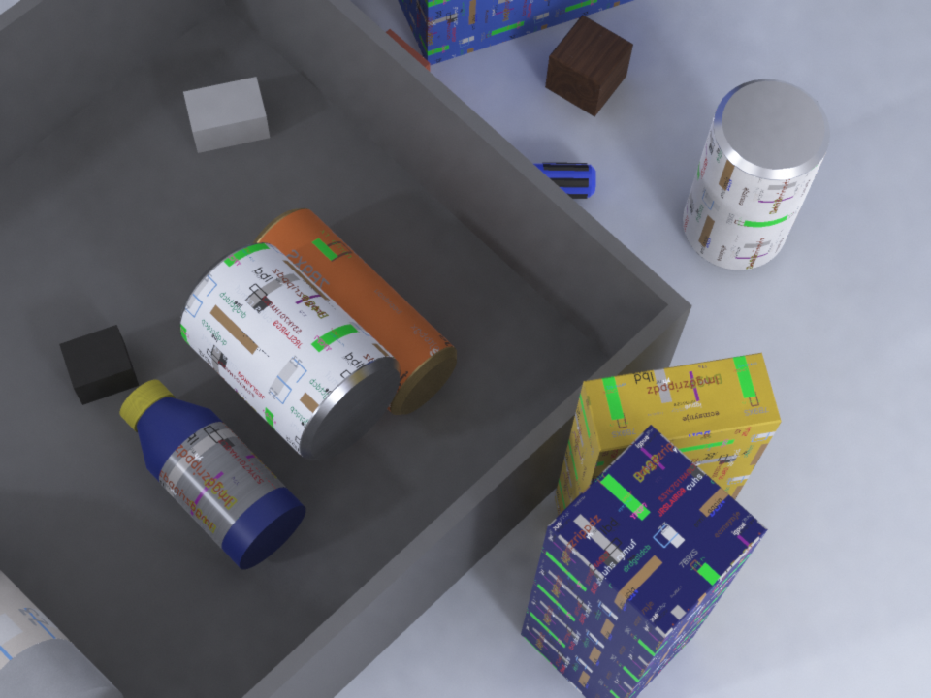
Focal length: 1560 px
distance the can at (754, 173) to the bottle at (212, 474): 344 millimetres
the block at (99, 364) → the spot at pixel (401, 660) length: 245 millimetres
d(the spot at pixel (170, 476), the spot at pixel (822, 118)): 418 millimetres
